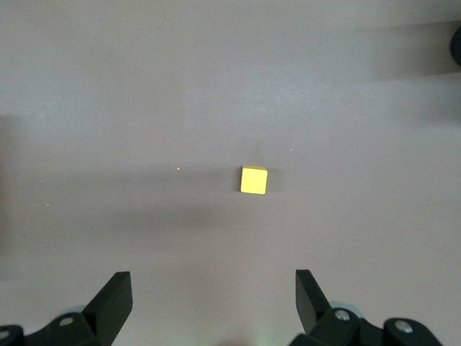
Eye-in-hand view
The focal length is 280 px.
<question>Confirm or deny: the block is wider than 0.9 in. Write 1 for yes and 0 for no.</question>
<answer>1</answer>
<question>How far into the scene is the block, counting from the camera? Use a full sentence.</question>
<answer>The block sits 22.2 in from the camera.</answer>
